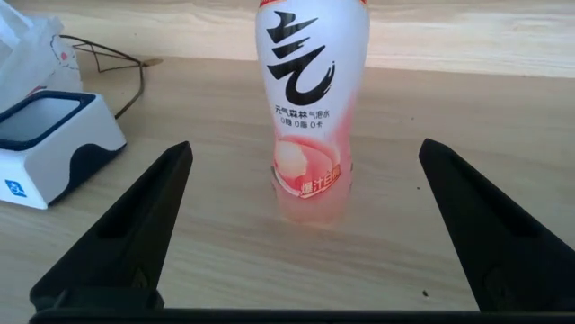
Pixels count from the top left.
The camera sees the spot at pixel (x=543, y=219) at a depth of 232 millimetres.
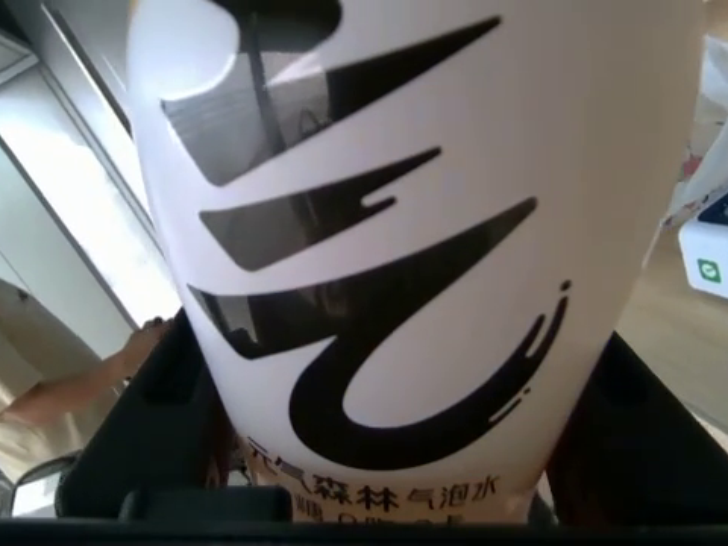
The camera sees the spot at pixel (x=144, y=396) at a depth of 79 millimetres.
